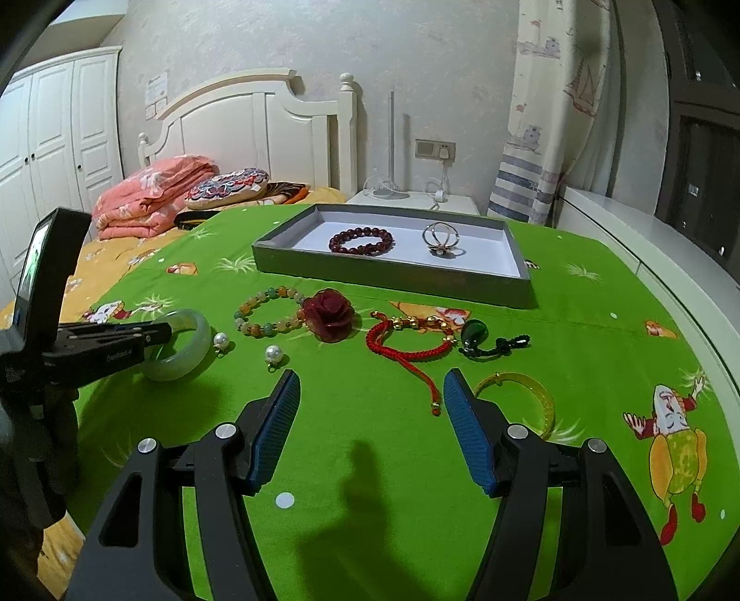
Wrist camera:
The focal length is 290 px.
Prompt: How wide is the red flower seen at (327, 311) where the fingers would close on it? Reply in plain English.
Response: In reality, the red flower seen at (327, 311) is 4 cm wide.

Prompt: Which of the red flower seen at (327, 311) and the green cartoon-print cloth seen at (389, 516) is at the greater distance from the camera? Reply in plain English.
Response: Between the green cartoon-print cloth seen at (389, 516) and the red flower seen at (327, 311), the one that lies farther from the camera is the red flower.

